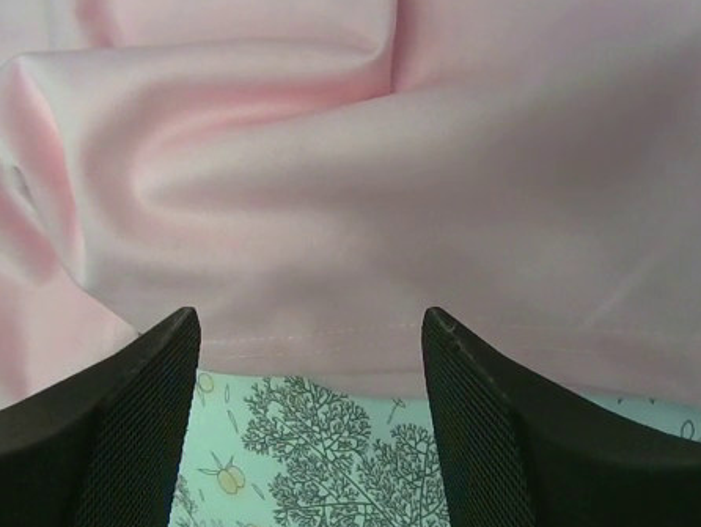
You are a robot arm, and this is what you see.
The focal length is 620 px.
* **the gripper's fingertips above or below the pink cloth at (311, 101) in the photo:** below
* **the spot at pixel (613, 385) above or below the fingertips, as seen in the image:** below
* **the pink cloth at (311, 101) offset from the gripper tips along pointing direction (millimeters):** 71
